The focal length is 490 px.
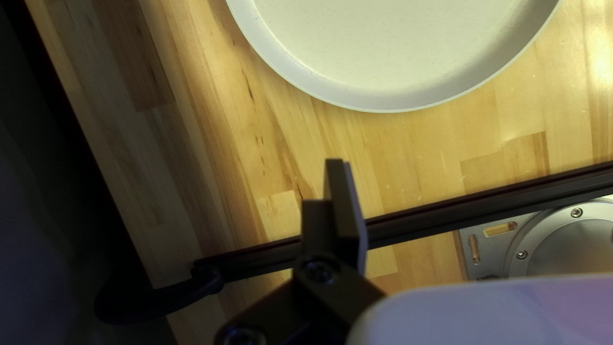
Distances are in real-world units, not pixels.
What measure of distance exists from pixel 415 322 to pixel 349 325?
0.019 metres

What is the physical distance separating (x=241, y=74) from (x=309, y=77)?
54mm

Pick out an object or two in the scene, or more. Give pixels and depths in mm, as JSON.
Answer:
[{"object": "off-white plate", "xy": [398, 100], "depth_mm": 381}]

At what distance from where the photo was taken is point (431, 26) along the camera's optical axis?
37.1 cm

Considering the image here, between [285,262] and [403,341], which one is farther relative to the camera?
[285,262]

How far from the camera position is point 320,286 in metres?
0.099

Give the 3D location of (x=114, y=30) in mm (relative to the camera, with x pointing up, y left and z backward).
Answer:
(108, 147, -373)

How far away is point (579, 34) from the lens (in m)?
0.377

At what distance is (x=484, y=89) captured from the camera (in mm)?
391

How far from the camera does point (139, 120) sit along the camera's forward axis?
0.397 meters

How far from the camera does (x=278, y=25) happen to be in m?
0.367

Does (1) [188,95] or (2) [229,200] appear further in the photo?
(2) [229,200]

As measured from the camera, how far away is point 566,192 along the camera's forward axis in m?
0.415

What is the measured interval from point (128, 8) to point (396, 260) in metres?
0.305

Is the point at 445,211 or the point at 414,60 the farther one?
the point at 445,211

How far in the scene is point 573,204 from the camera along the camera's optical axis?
1.366ft

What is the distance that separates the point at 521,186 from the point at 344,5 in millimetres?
208

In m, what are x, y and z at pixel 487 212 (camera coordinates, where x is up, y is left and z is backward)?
(-0.034, -0.152, -0.422)
